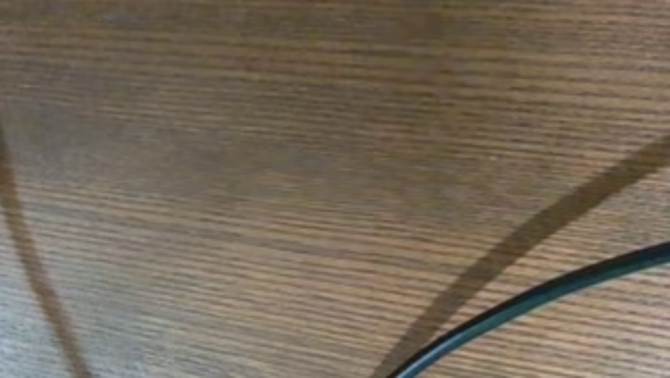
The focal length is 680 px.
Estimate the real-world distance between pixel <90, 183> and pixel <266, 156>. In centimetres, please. Approximately 5.8 cm.
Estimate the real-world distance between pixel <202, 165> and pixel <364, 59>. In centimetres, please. Approximately 5.5 cm.
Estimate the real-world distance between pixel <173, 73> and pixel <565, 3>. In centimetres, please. Approximately 10.6 cm.
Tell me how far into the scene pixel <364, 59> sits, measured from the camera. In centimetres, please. It's roughly 17.7 cm from the lens.
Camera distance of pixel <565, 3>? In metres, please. About 0.161 m from the camera.
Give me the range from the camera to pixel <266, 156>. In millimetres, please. Roughly 187 mm from the viewpoint.
